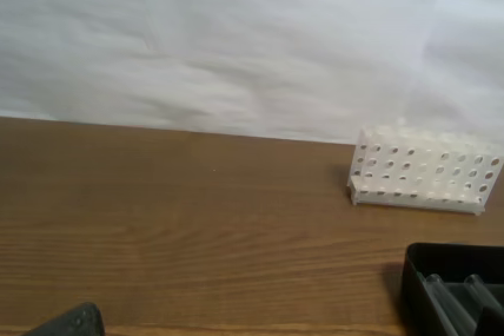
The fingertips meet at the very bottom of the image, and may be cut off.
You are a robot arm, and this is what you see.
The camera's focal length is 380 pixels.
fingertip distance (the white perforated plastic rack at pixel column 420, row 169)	17 in
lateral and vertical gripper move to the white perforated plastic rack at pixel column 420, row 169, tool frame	6 in to the right, then 5 in down
